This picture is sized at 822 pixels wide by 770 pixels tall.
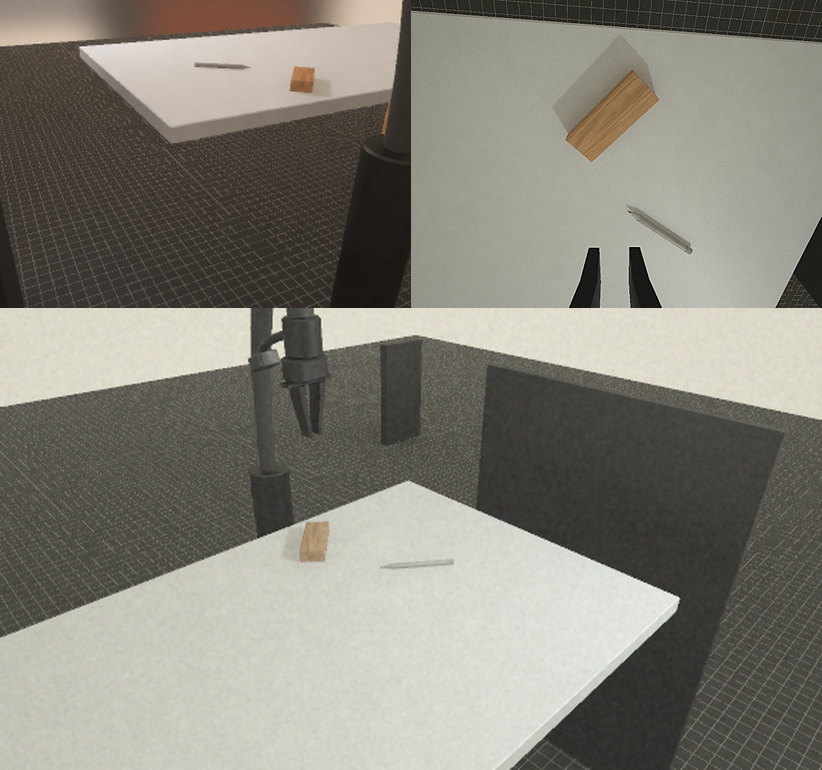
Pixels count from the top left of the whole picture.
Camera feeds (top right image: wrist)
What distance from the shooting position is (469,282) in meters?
0.424

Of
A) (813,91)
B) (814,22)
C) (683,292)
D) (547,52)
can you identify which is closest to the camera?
(547,52)

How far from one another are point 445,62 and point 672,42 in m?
0.248

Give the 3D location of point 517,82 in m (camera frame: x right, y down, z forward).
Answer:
(-0.113, -0.082, 0.290)

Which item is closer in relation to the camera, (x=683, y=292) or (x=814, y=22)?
(x=683, y=292)

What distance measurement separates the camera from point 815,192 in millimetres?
366

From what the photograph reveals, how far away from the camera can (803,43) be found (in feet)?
0.922

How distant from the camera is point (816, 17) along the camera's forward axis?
0.977 m

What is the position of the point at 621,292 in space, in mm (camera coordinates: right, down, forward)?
(8, 243, 445)

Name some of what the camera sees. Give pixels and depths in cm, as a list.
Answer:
- pen [662, 233]: 37.8 cm
- block [612, 116]: 28.8 cm

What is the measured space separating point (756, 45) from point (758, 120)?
0.089 m

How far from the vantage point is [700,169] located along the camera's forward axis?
34.5 cm

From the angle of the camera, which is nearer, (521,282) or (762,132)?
(762,132)

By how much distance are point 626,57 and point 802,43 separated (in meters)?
0.195

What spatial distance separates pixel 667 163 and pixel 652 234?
0.404 ft

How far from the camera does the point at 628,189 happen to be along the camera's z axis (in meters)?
0.355

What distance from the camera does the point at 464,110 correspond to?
0.991 ft

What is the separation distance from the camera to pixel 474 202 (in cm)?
35.8
